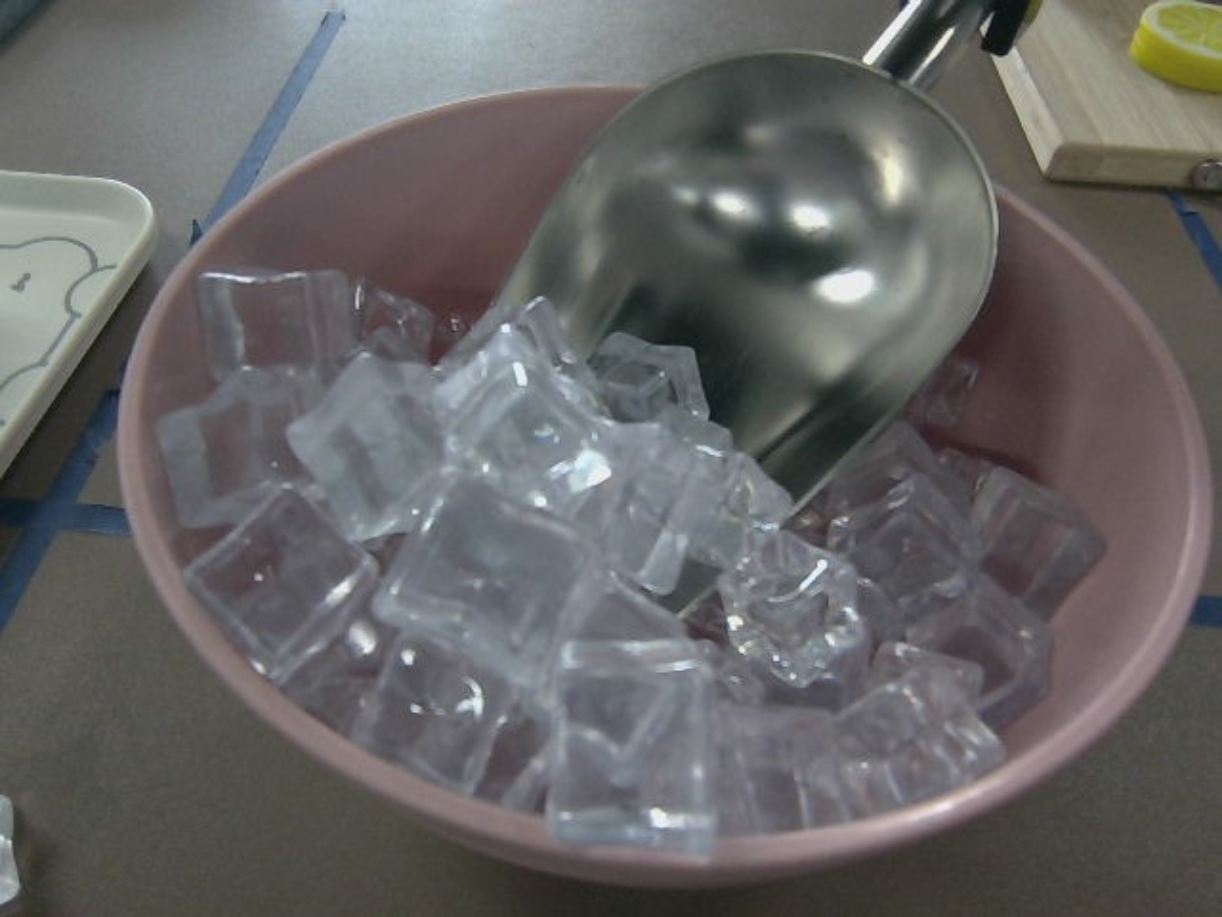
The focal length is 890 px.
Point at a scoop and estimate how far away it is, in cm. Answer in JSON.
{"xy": [783, 214], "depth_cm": 20.8}
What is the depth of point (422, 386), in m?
0.174
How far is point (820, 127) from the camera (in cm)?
20.8
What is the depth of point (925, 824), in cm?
12.3
